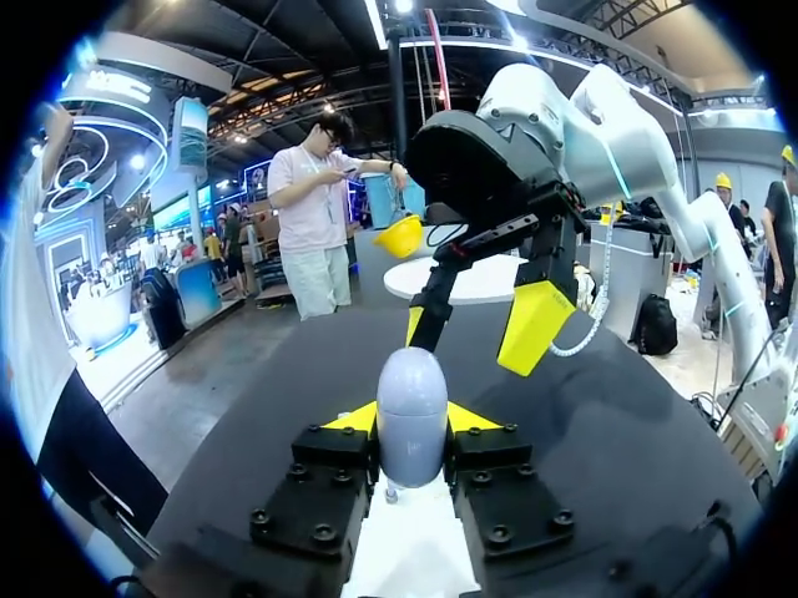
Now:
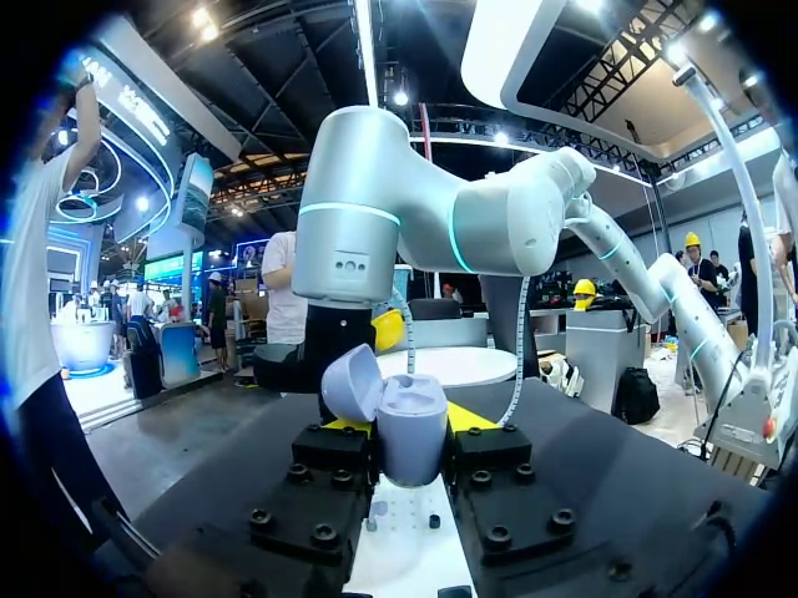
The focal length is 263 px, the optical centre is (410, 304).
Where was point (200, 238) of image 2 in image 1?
[203, 174]
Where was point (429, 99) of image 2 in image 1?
[436, 4]
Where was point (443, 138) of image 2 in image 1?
[455, 42]
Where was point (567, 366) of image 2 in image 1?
[593, 283]
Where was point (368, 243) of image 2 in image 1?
moved
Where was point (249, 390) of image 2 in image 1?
[272, 311]
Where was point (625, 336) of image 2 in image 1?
[650, 261]
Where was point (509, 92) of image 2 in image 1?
[528, 1]
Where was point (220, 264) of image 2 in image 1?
[229, 193]
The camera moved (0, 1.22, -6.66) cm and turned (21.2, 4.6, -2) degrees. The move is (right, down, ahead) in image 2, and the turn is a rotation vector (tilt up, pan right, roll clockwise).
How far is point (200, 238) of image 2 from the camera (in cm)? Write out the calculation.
Match in image 1: (203, 174)
Lens distortion: too large to triangulate
Depth ≈ 267.2 cm
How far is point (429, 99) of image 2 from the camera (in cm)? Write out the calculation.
Match in image 1: (436, 4)
Lens distortion: too large to triangulate
Depth ≈ 272.2 cm
